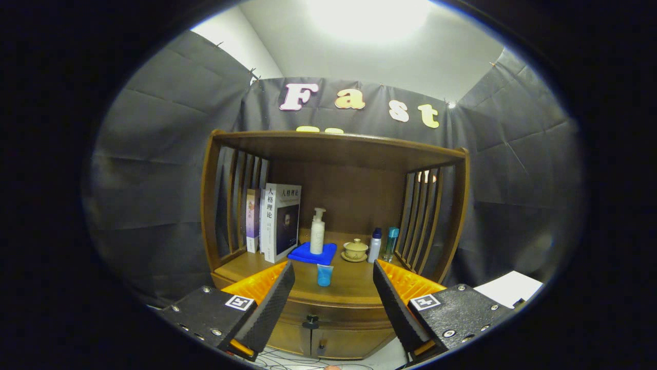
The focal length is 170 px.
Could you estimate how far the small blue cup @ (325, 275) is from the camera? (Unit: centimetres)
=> 34.4 cm.
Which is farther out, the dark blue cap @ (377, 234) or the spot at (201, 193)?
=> The dark blue cap @ (377, 234).
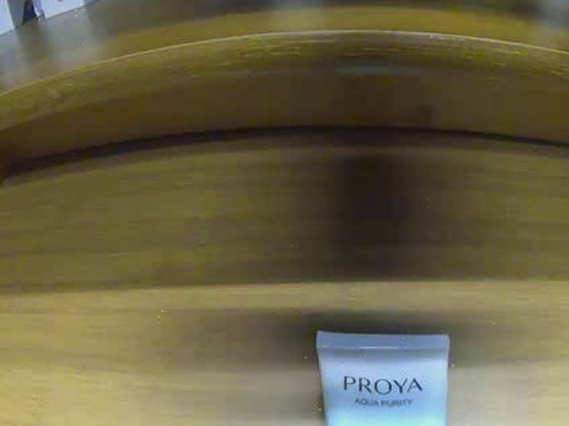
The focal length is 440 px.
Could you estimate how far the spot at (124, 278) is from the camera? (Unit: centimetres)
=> 18.4 cm.
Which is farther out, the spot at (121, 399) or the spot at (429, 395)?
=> The spot at (121, 399).
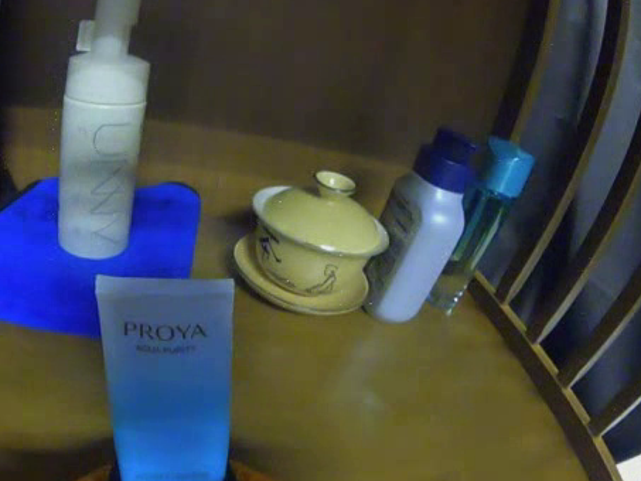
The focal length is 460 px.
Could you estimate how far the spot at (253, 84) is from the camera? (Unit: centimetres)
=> 30.2 cm.
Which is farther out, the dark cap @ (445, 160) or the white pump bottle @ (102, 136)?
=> The dark cap.
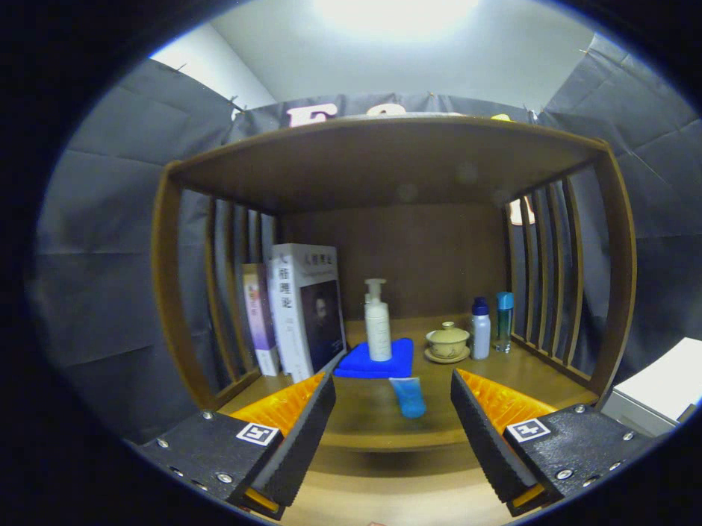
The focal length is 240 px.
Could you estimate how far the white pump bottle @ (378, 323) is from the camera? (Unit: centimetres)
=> 41.0 cm.
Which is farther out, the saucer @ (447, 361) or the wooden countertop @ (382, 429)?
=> The saucer.
